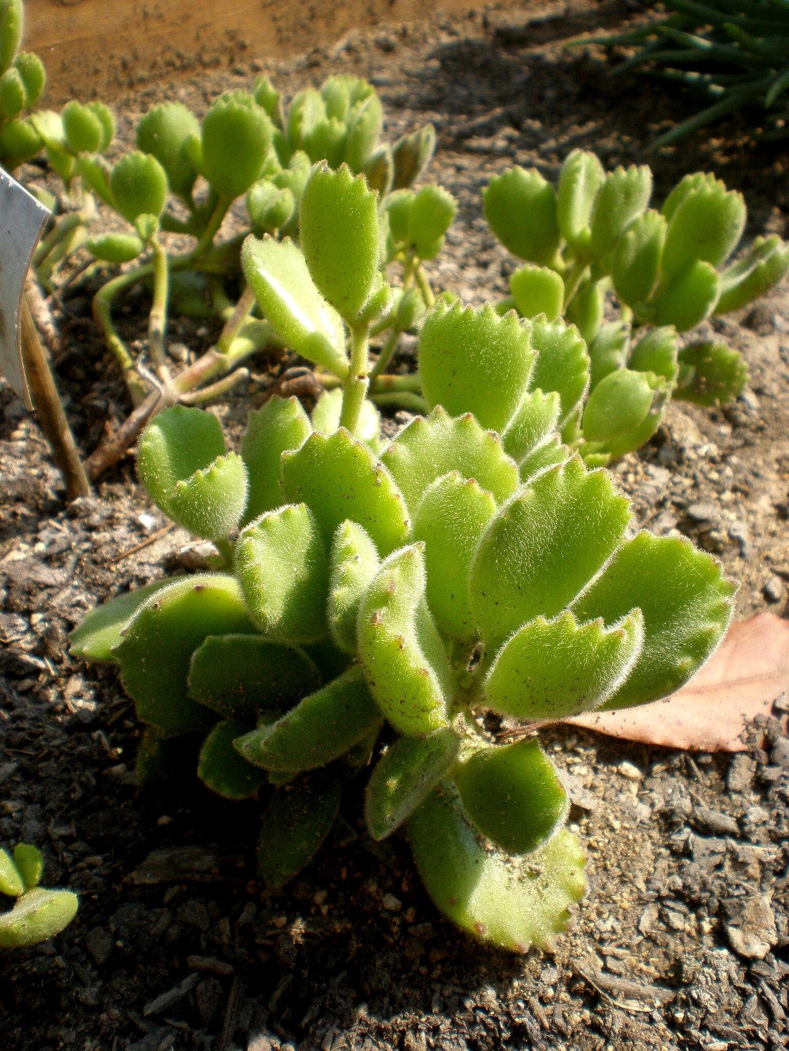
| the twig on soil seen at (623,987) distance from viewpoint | 28.5 cm |
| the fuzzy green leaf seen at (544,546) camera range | 25.8 cm |
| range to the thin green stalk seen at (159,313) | 39.9 cm |
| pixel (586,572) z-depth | 26.2 cm |
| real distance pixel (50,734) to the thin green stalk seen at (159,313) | 14.5 cm |
